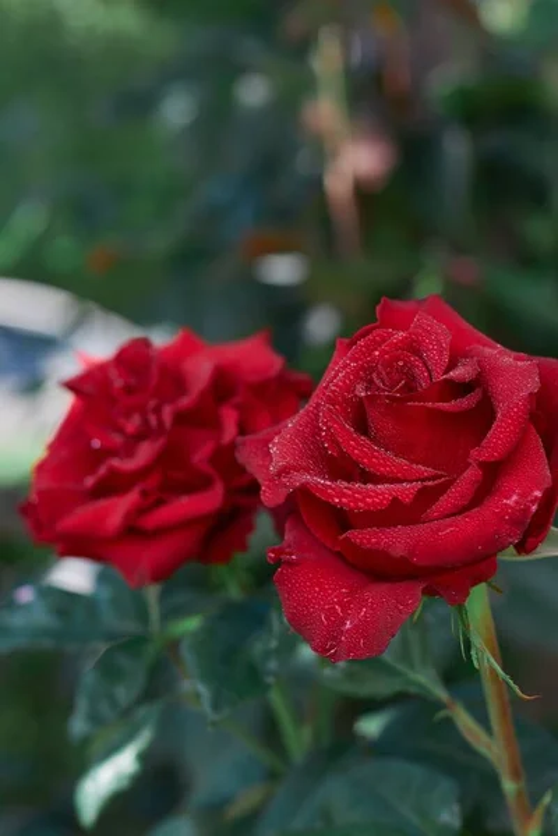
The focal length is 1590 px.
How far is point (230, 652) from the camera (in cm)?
55.4
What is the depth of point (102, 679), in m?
0.580
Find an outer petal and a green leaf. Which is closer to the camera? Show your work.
Outer petal: pixel (470, 524), depth ~ 43.2 cm
Green leaf: pixel (115, 765), depth ~ 61.4 cm
Comparison: 43.2 < 61.4
Closer: outer petal
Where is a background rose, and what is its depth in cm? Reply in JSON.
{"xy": [159, 453], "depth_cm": 54.7}
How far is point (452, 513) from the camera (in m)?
0.442
